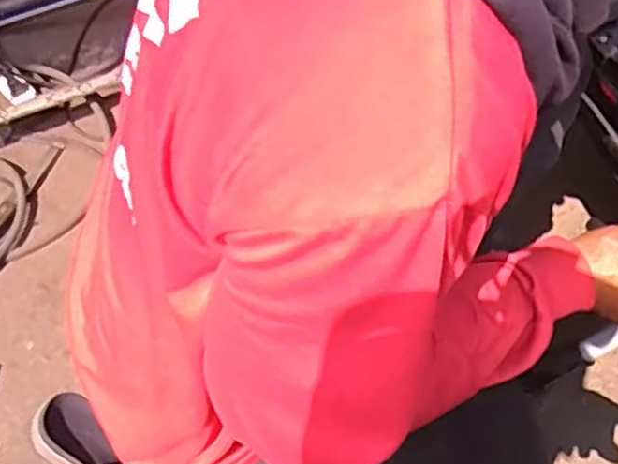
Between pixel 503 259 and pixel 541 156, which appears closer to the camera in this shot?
pixel 503 259

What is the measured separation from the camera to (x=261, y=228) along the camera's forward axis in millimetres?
291

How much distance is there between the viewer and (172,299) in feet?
1.335

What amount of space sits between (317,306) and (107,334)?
0.970 feet

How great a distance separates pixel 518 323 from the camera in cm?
46.6

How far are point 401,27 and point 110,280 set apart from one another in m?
0.344

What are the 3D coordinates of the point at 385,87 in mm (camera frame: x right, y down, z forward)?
(27, -50, 251)

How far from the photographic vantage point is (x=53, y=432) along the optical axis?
0.775m

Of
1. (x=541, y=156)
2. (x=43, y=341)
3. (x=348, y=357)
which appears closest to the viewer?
(x=348, y=357)

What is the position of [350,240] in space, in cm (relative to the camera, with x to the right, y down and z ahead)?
(1.6, 0.3, 27.0)

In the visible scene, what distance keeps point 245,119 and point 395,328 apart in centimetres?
10.7

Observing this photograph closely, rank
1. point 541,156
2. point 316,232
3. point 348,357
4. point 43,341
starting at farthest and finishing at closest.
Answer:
1. point 43,341
2. point 541,156
3. point 348,357
4. point 316,232

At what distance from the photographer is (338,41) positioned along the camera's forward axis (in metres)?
0.255

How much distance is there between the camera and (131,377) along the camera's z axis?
0.551 metres

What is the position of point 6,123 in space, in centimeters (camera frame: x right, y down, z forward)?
(-44.4, -15.8, 111.7)

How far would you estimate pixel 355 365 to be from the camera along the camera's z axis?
329mm

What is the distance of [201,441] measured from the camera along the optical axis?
55.1cm

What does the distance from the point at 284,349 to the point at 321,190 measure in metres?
0.102

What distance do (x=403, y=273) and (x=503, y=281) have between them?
0.210 meters

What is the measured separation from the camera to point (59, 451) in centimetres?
77.1

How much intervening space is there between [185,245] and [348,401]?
0.116 metres

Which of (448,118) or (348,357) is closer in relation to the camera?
(448,118)
